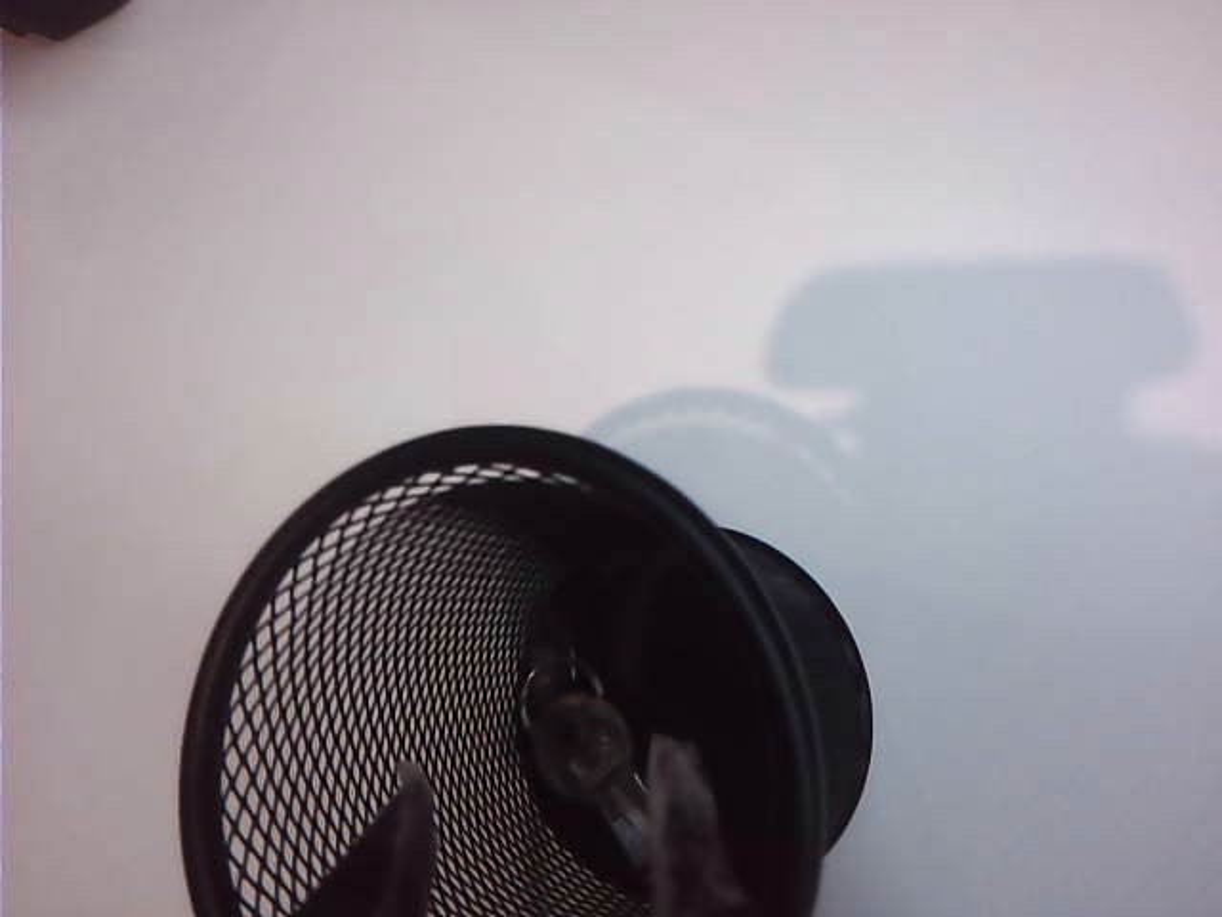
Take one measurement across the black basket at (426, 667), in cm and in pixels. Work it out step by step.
True size ≈ 12.9 cm
Edge pixels: (199, 671), (863, 671)
Size in pixels = 863 - 199 = 664 px
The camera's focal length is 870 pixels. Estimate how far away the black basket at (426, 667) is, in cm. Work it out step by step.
Depth = focal length * true size / size in pixels = 870 * 12.9 / 664 = 16.9 cm
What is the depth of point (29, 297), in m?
0.320
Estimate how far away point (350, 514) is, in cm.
13.3
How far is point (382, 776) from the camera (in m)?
0.161
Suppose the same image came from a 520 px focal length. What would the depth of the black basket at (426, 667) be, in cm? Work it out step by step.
Depth = focal length * true size / size in pixels = 520 * 12.9 / 664 = 10.1 cm
